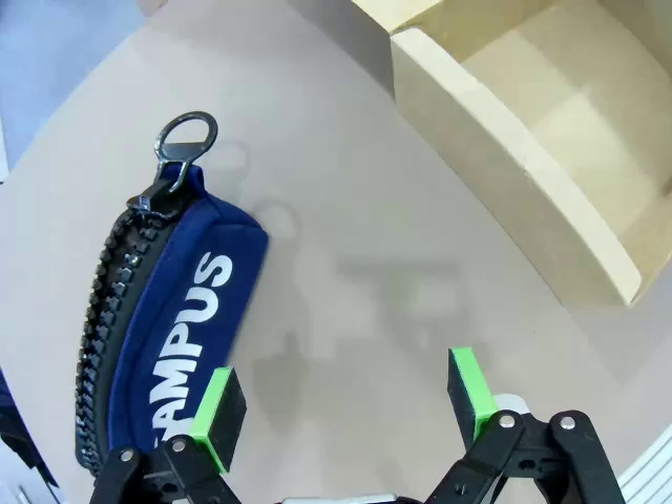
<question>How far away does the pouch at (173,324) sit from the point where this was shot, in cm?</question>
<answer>Approx. 21.1cm.</answer>
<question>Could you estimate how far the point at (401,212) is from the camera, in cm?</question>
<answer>Approx. 25.3cm.</answer>
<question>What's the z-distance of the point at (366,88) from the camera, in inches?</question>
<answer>Approx. 10.5in.</answer>
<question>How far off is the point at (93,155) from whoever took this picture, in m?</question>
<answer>Approx. 0.301m.</answer>
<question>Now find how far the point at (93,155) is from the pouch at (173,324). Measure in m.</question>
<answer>Approx. 0.210m.</answer>
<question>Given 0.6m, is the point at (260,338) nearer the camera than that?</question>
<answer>Yes.</answer>
